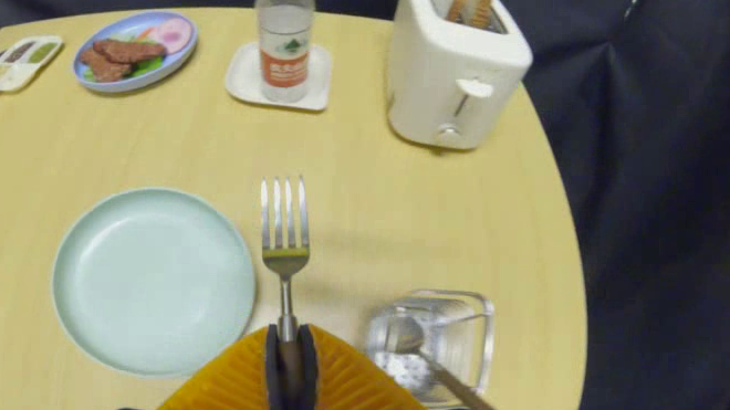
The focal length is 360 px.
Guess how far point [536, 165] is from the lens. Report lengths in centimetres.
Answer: In this image, the depth of point [536, 165] is roughly 46.4 centimetres.
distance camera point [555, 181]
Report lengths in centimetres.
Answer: The z-distance from the camera to point [555, 181] is 45.6 centimetres.
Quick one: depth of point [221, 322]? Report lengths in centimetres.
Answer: From the lens, point [221, 322] is about 28.4 centimetres away.
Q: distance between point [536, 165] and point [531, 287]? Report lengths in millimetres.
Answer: The Euclidean distance from point [536, 165] to point [531, 287] measures 200 millimetres.
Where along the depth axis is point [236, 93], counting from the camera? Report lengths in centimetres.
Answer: Relative to the camera, point [236, 93] sits at a depth of 41.2 centimetres.
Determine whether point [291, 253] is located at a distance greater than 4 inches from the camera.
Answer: Yes
